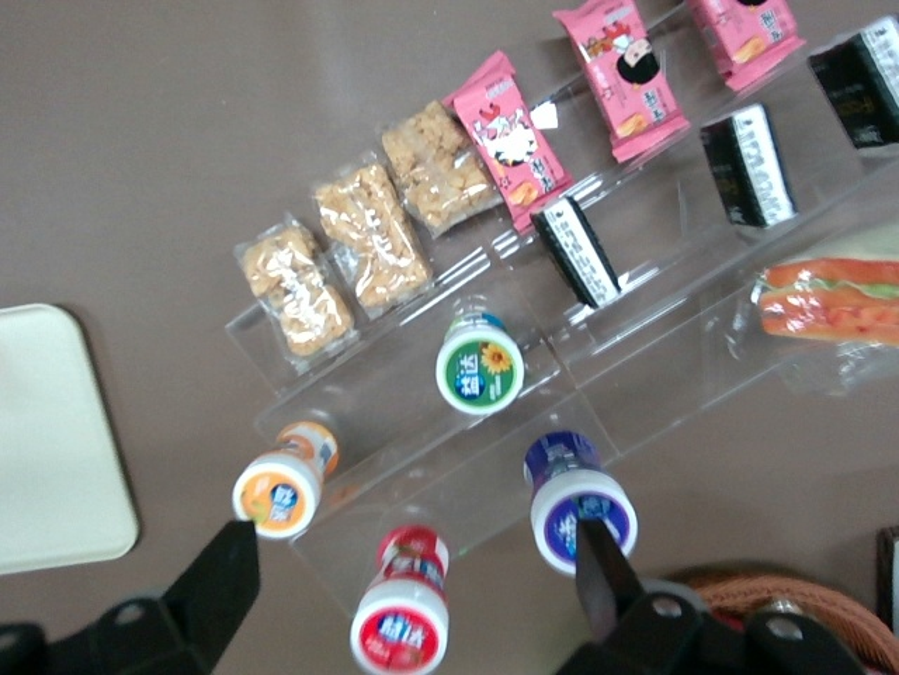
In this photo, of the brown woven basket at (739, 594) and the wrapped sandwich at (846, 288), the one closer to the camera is the wrapped sandwich.
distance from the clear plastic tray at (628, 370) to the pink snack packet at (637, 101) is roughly 23.3 centimeters
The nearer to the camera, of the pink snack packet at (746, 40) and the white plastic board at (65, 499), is the pink snack packet.
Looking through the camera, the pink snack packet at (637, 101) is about 40.2 centimeters away.
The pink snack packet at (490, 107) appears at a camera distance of 40.4 centimeters.
